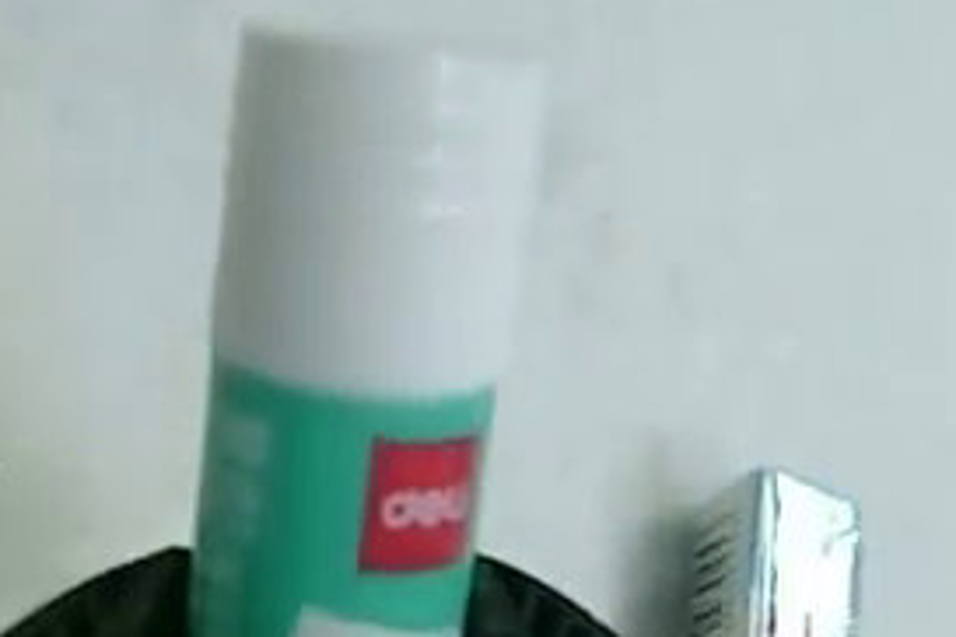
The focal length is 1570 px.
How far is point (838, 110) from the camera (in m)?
0.241
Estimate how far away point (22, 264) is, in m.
0.182
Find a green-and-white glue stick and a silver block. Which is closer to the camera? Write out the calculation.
Green-and-white glue stick: pixel (337, 586), depth ≈ 11.5 cm
Silver block: pixel (775, 628), depth ≈ 18.4 cm
Compare the depths: 11.5 < 18.4
Closer to the camera: green-and-white glue stick
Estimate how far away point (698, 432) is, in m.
0.208
